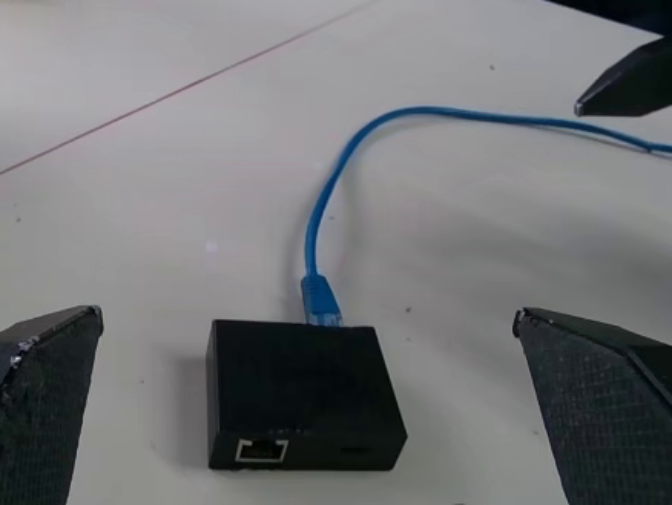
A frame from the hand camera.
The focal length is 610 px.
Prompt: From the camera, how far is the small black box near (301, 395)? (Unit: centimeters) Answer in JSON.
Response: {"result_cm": 16.7}

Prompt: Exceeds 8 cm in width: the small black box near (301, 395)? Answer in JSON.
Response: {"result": false}

